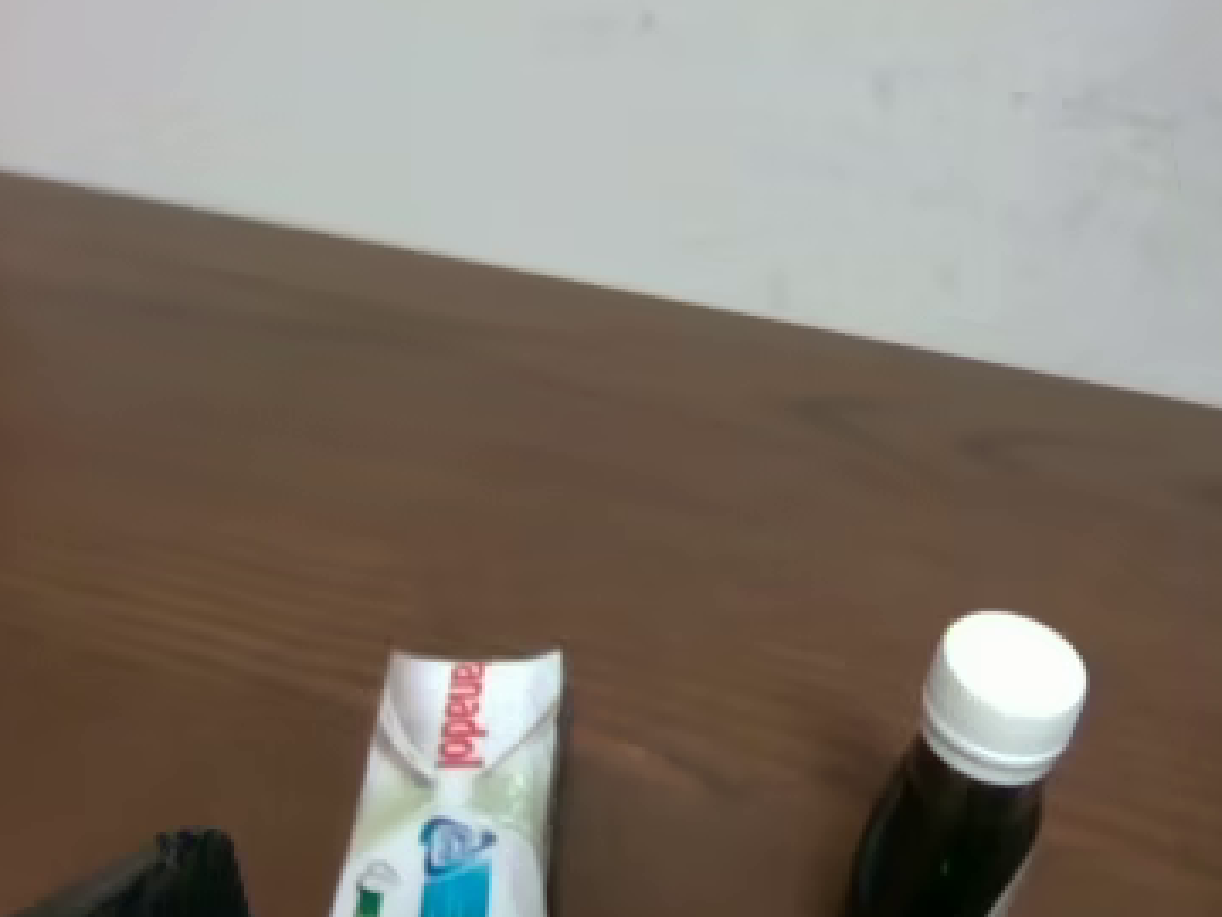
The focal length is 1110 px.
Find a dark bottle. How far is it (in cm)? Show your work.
Pixel: (952, 830)
Endpoints: (874, 815), (1018, 874)
Apparent span = √((1018 − 874)² + (874 − 815)²) = 156 px
Actual span ≈ 3.2 cm
Depth = focal length × actual span ÷ apparent span = 1110 × 3.2 ÷ 156 = 22.8 cm
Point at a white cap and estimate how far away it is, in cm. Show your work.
Pixel: (1003, 684)
Endpoints: (973, 777), (1031, 621)
Apparent span = √((1031 − 973)² + (777 − 621)²) = 166 px
Actual span ≈ 3.4 cm
Depth = focal length × actual span ÷ apparent span = 1110 × 3.4 ÷ 166 = 22.7 cm
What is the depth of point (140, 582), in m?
0.37
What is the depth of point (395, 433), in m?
0.48
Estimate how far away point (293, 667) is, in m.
0.35
